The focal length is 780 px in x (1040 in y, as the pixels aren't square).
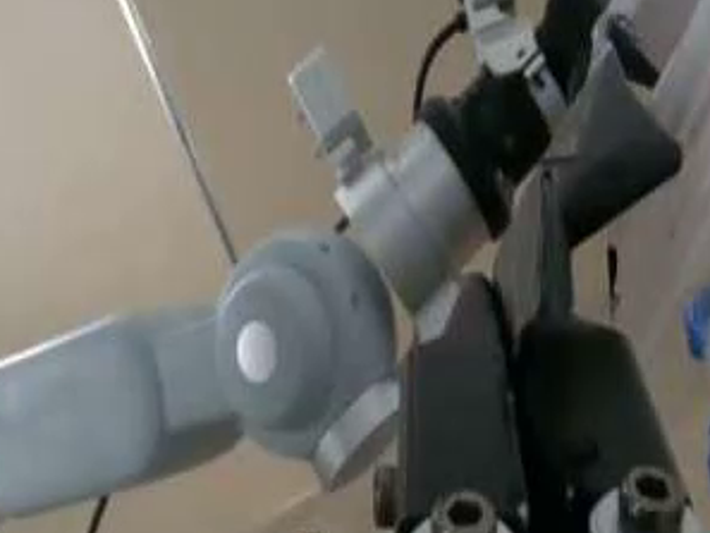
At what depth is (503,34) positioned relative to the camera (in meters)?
0.411

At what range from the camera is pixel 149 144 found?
7.639ft

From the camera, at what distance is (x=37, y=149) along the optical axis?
2.387 metres

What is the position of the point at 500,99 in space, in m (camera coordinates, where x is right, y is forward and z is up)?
(0.078, 0.411, 0.066)

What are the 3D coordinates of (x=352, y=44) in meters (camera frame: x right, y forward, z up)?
(-0.004, 2.181, 0.461)

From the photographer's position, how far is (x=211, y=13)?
7.326ft

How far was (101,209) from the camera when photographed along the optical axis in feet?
7.793

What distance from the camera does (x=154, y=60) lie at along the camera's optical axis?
2.276m

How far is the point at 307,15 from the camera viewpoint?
2.192 meters

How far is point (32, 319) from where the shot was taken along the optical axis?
8.068ft

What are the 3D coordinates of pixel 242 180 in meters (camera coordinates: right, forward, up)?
(-0.320, 2.277, 0.184)

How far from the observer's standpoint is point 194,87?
2267mm
